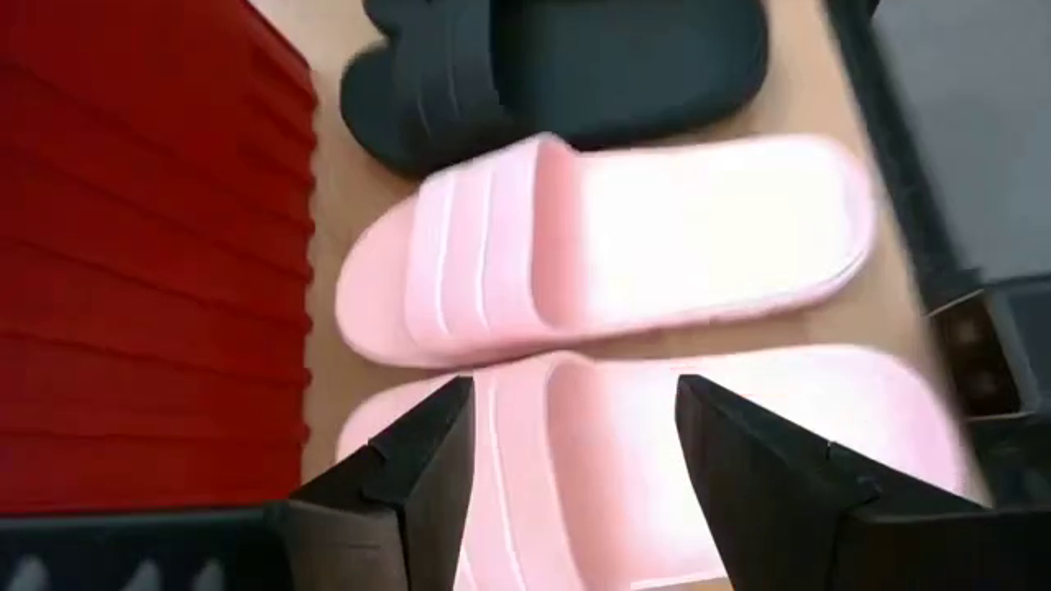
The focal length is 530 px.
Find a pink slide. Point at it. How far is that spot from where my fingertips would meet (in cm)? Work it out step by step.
Where the fingertips would meet: at (579, 394), depth: about 11.0 cm
Pink slide: at (552, 247), depth: about 23.4 cm
Ahead = object depth - fingertip depth = 23.4 - 11.0 = 12.4 cm
Right of the fingertips: about 0.0 cm
Down from the fingertips: about -4.3 cm
Distance = sqrt(ahead^2 + right^2 + down^2) = sqrt(12.4^2 + 0.0^2 + (-4.3)^2) = 13.1 cm
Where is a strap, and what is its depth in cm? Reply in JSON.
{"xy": [454, 115], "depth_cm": 28.1}
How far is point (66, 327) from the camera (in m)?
0.188
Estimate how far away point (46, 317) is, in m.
0.183
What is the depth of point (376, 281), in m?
0.278
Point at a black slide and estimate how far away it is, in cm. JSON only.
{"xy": [611, 73], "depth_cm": 27.3}
